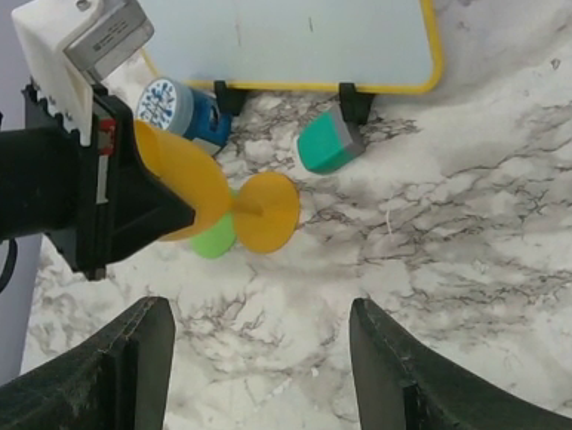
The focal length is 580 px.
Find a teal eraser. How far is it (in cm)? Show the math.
Position in the image: (329, 141)
Edge pixels: (300, 160), (352, 126)
Apparent size = sqrt((352 - 300)^2 + (160 - 126)^2) = 62 px
True size: about 5.4 cm
Depth = focal length * true size / apparent size = 580 * 5.4 / 62 = 50.5 cm
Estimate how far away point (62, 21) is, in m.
0.257
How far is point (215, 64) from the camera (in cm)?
54.9
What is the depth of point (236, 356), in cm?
53.6
